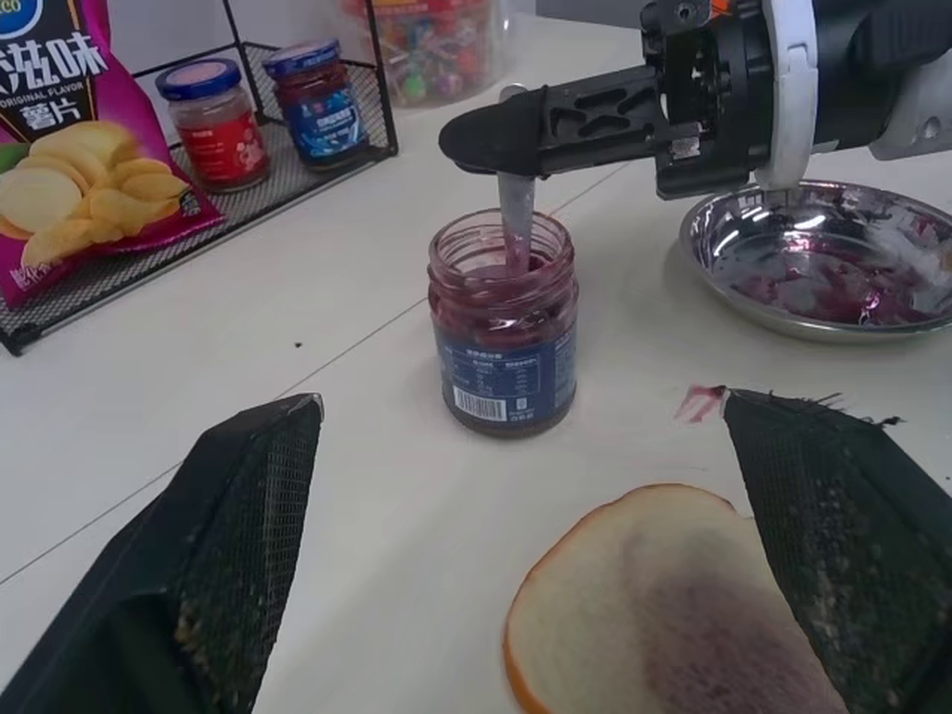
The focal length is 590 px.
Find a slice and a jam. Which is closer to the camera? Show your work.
Slice: at (652, 610), depth ≈ 17.8 cm
Jam: at (503, 326), depth ≈ 21.2 cm
Depths: 17.8 < 21.2
Closer: slice
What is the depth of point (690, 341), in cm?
28.9
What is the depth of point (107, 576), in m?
0.058
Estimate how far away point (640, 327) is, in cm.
30.0
